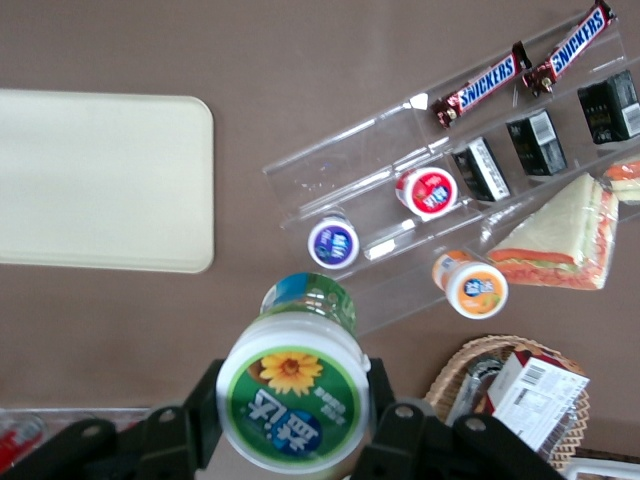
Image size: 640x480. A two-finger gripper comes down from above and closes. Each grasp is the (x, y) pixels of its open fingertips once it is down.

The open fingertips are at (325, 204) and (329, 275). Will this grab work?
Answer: Yes

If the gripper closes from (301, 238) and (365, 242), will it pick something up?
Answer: Yes

